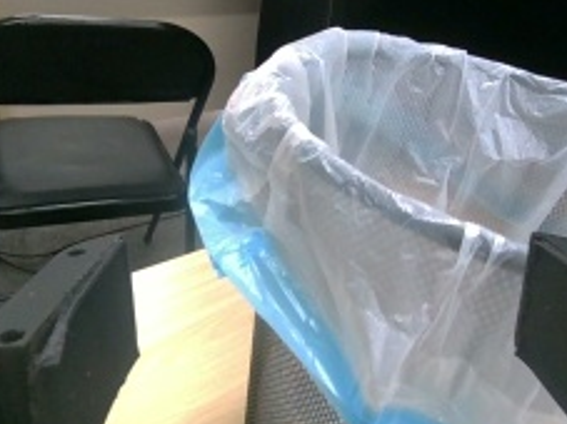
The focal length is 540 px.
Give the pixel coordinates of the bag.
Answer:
(478, 218)

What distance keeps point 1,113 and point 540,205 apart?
133.6 cm

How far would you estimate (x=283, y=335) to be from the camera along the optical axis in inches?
8.01

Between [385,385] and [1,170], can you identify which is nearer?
[385,385]

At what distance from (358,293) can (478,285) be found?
3.9cm

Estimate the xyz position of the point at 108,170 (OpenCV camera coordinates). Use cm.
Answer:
(-36.0, -8.4, 110.8)

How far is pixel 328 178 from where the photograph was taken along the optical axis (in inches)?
7.38

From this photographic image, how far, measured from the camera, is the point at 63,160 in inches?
43.46

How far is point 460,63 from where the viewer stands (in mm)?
345

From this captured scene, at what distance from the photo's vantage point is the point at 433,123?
360mm

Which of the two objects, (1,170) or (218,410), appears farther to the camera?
(1,170)

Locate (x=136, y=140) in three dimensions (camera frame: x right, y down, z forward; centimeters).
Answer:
(-34.1, -16.4, 124.6)

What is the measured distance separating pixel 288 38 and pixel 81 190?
2.474 feet

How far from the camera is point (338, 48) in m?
0.307

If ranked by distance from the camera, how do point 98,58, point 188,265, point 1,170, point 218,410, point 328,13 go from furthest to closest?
point 328,13 → point 1,170 → point 98,58 → point 188,265 → point 218,410

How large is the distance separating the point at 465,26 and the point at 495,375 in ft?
4.399

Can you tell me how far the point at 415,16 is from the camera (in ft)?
4.782

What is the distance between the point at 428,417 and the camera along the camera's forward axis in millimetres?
189
